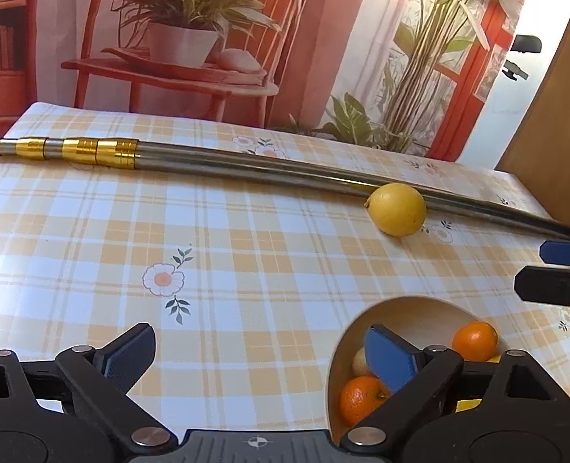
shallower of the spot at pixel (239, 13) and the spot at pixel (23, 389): spot at pixel (23, 389)
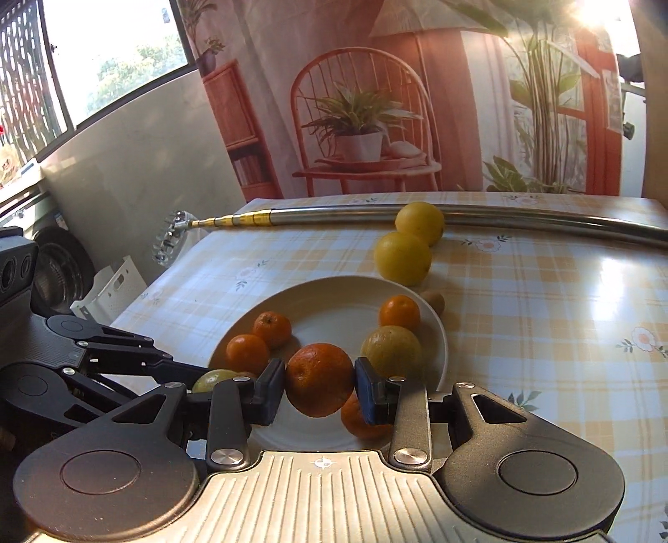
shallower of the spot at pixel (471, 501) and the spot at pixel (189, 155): spot at pixel (471, 501)
